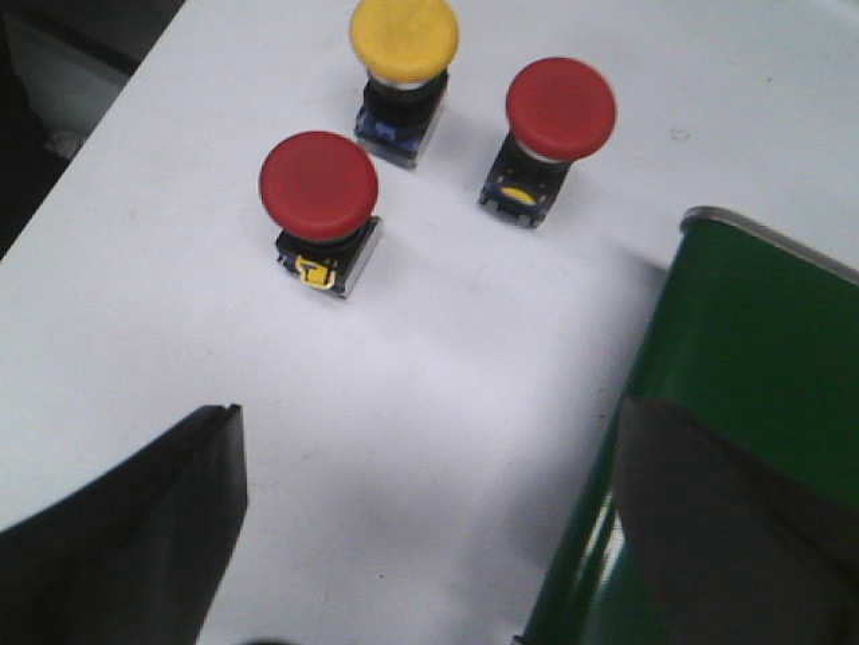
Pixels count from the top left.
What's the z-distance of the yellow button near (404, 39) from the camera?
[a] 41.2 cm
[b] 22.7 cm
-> b
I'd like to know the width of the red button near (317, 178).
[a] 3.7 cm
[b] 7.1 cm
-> a
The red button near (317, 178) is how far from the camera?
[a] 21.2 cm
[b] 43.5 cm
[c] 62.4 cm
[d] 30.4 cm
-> a
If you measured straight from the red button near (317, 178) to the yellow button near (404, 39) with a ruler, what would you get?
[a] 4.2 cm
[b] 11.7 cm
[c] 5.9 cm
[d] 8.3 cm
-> c
